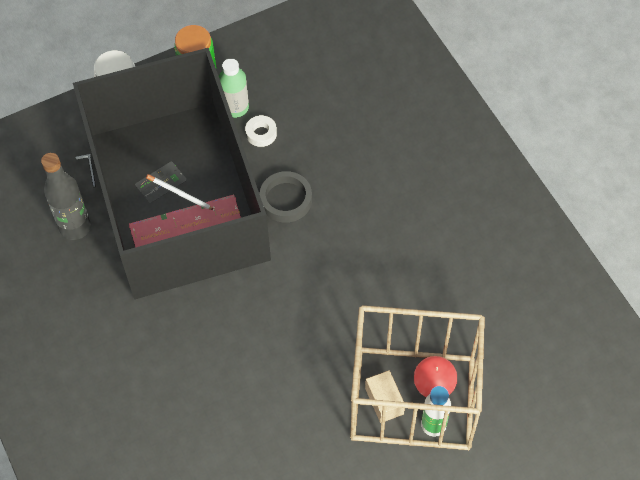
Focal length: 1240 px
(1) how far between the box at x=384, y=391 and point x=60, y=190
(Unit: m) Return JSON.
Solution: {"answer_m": 0.67}
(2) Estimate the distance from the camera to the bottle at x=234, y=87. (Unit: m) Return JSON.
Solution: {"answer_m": 2.37}
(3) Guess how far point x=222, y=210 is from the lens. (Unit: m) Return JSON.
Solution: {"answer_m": 2.26}
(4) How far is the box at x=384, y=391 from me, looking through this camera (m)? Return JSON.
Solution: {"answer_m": 2.13}
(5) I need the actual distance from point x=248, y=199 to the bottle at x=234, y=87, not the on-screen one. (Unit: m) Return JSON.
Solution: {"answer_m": 0.22}
